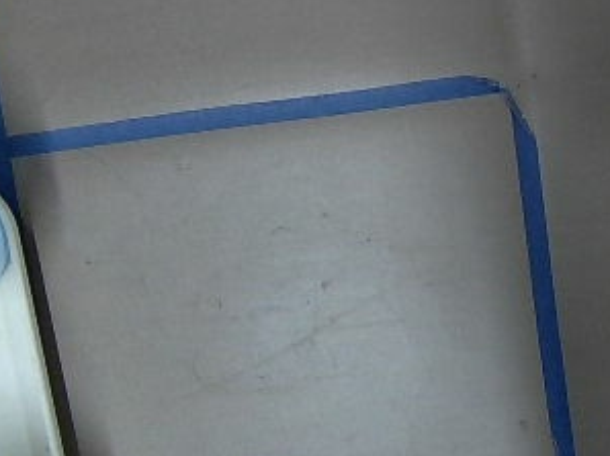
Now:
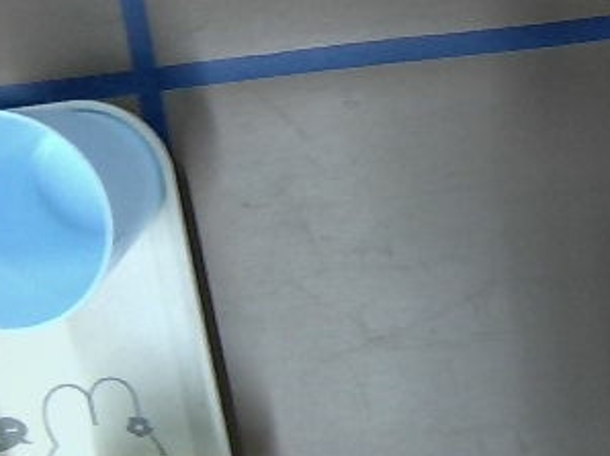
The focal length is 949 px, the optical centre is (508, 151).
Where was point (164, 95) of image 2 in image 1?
[13, 162]
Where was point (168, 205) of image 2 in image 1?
[13, 263]
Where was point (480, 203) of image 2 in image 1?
[303, 256]
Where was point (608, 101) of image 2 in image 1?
[419, 160]
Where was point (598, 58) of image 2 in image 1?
[408, 121]
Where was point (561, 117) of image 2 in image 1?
[376, 176]
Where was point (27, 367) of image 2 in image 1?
out of view
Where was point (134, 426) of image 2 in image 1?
out of view
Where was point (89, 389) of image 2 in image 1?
out of view
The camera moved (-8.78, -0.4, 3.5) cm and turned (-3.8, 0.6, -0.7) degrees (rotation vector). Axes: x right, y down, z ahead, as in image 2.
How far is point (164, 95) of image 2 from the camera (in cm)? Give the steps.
Same point in image 1: (13, 162)
Lens distortion: small
With the camera's turn undone = (13, 162) rotated by (3.8, -0.6, 0.7) degrees = (0, 93)
Disparity in x = 0 - 164 = -164 px
Pixels from centre = 0 - 508 = -508 px
Depth = (focal length * move right - pixels from centre * move ahead) / disparity = (949 * (-8.78) - (-508) * 3.5) / (-164) = (-8332.22 - (-1778)) / (-164) = -6554.22 / (-164) = 40.0 cm
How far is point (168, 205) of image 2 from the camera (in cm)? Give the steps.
Same point in image 1: (13, 263)
Lens distortion: small
With the camera's turn undone = (13, 263) rotated by (3.8, -0.6, 0.7) degrees = (2, 194)
Disparity in x = 2 - 168 = -166 px
Pixels from centre = 2 - 508 = -506 px
Depth = (focal length * move right - pixels from centre * move ahead) / disparity = (949 * (-8.78) - (-506) * 3.5) / (-166) = (-8332.22 - (-1771)) / (-166) = -6561.22 / (-166) = 39.5 cm
